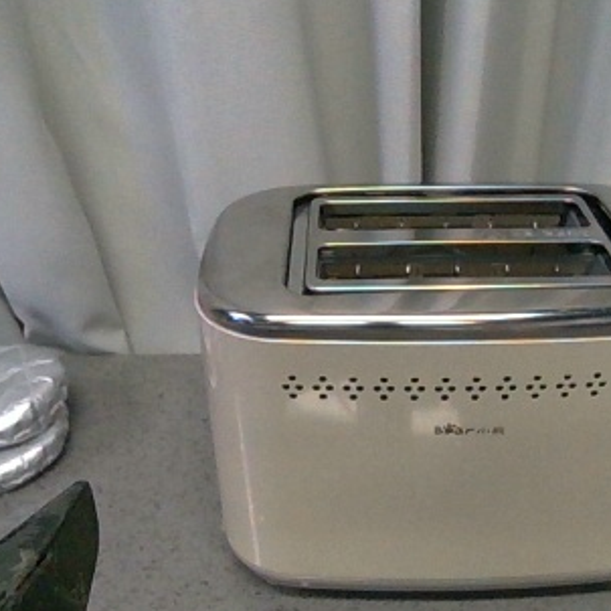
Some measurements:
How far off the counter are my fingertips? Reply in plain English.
The tool tip's height over the counter is 28.0cm.
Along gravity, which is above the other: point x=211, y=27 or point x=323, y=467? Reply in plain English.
Of point x=211, y=27 and point x=323, y=467, point x=211, y=27 is higher.
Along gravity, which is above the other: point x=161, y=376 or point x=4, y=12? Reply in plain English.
Of point x=161, y=376 and point x=4, y=12, point x=4, y=12 is higher.
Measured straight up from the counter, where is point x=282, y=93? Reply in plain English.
Measured up from the counter, point x=282, y=93 is at 21.0cm.
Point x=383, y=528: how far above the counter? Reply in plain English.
Relative to the counter, the height of point x=383, y=528 is 6.0cm.
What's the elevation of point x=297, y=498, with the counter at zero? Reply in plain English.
Measured up from the counter, point x=297, y=498 is at 7.9cm.
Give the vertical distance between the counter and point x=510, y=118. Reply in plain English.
Point x=510, y=118 is 17.6cm above the counter.
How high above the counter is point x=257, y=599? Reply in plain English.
Relative to the counter, the height of point x=257, y=599 is 0.0cm.
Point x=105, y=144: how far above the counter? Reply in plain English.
Relative to the counter, the height of point x=105, y=144 is 16.5cm.
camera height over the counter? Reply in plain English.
The lens's height over the counter is 35.1cm.
